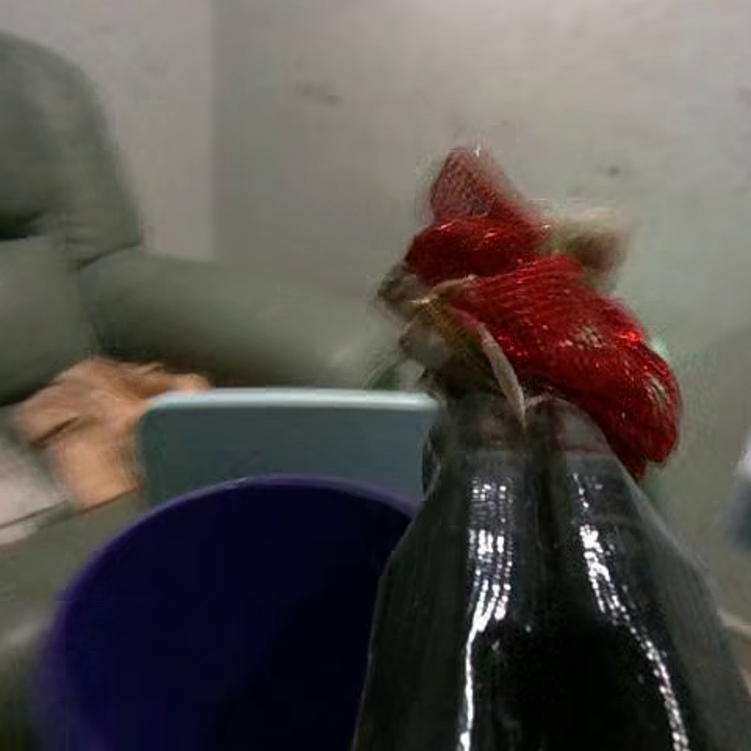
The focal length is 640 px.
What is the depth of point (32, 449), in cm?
81.8
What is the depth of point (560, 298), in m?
0.10
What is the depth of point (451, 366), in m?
0.10
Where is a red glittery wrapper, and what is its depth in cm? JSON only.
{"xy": [571, 343], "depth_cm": 10.0}
